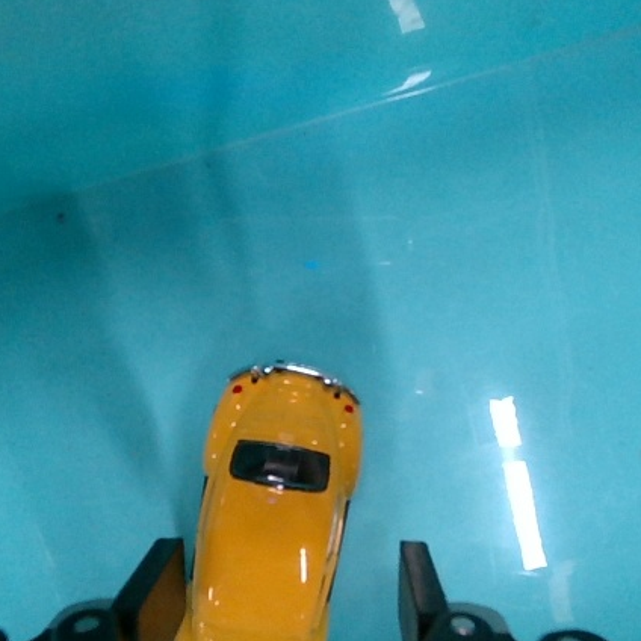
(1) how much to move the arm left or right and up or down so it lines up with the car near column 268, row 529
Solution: left by 0.2 in, then up by 0.7 in
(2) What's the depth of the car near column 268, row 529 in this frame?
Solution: around 5.9 in
